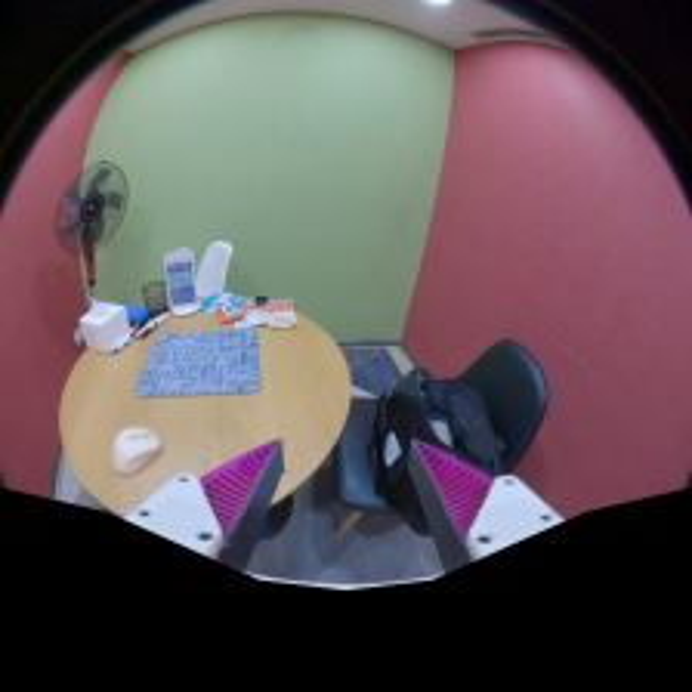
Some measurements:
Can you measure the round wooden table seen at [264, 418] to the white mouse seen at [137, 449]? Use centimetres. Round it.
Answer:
26 cm
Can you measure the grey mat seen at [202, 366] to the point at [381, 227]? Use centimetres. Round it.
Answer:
140 cm
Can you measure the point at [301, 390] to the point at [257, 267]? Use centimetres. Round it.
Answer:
119 cm
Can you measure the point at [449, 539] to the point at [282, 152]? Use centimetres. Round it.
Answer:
161 cm
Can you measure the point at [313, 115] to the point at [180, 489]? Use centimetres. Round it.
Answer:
165 cm
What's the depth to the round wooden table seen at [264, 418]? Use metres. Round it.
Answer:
0.48 m
